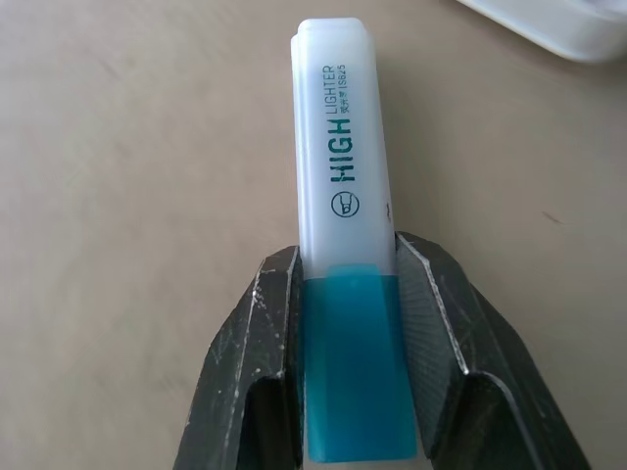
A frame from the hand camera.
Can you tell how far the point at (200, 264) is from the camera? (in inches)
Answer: ~4.1 in.
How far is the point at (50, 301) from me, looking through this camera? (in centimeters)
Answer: ~10.3 cm.
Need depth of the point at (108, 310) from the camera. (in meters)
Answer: ~0.102 m.
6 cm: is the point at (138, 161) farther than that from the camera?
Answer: Yes.
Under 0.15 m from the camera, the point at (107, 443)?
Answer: Yes.
